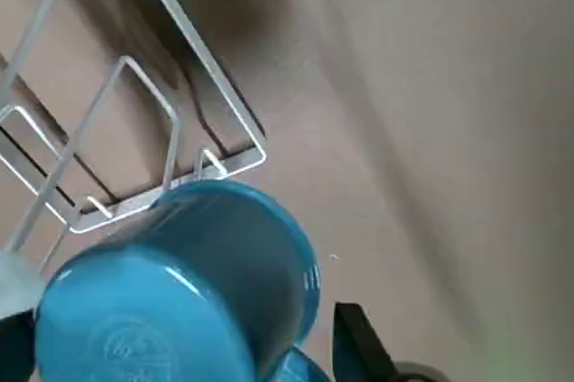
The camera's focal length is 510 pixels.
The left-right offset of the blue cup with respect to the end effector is 2 millimetres left.
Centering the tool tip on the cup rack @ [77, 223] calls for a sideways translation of 79 millimetres left.
